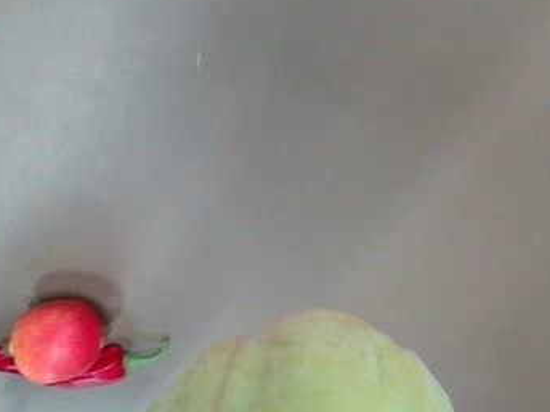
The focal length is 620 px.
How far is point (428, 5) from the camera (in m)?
0.405
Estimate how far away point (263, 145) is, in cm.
47.4
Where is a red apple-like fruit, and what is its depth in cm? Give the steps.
Location: (55, 343)
Edges: (39, 303), (75, 375)
Size in the image = sqrt((75 - 39)^2 + (375 - 303)^2) = 80 px
Physical size: about 7.0 cm
Depth = focal length * physical size / size in the image = 620 * 7.0 / 80 = 54.2 cm
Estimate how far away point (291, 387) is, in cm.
12.8
